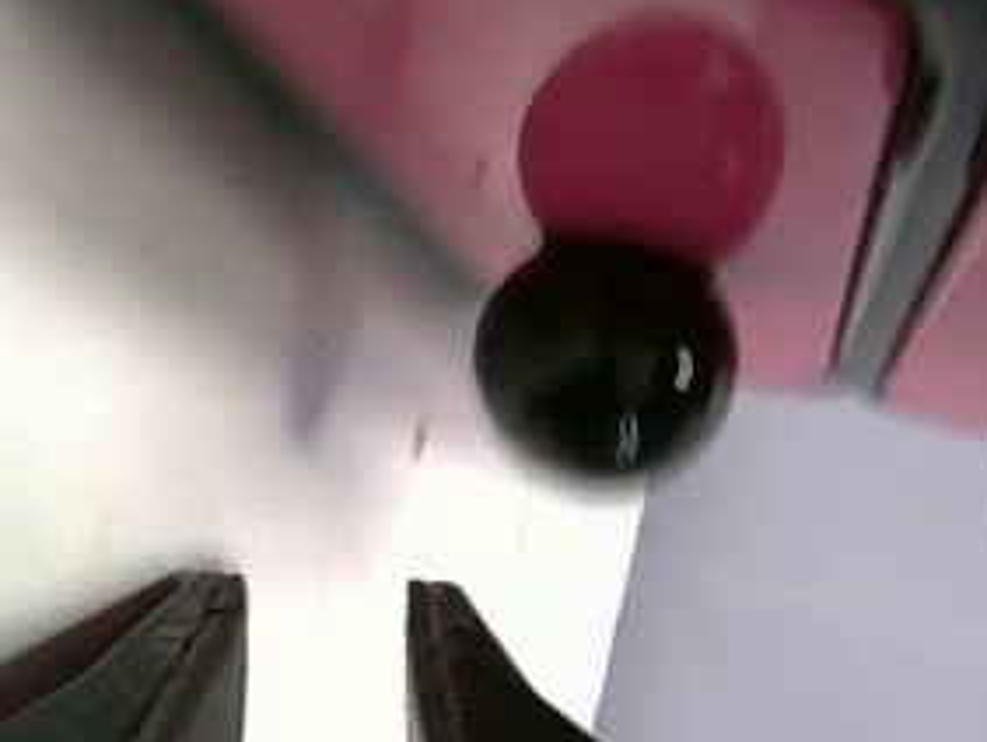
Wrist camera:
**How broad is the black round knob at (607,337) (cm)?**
2.8

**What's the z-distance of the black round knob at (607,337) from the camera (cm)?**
14.1

